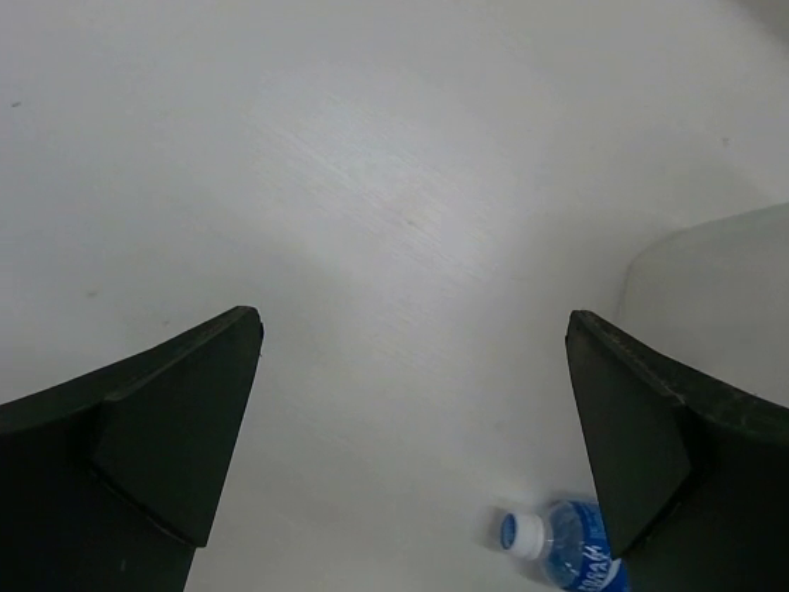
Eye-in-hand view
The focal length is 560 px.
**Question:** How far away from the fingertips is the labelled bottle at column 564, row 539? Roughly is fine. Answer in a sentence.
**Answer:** The gap between the jaw tips and the labelled bottle at column 564, row 539 is about 32 cm.

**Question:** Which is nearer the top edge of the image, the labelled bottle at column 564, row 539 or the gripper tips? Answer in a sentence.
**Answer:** The gripper tips are nearer the top of the image than the labelled bottle at column 564, row 539.

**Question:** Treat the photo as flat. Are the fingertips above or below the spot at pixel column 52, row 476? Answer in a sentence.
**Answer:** In the photo, the fingertips are above the spot at pixel column 52, row 476.

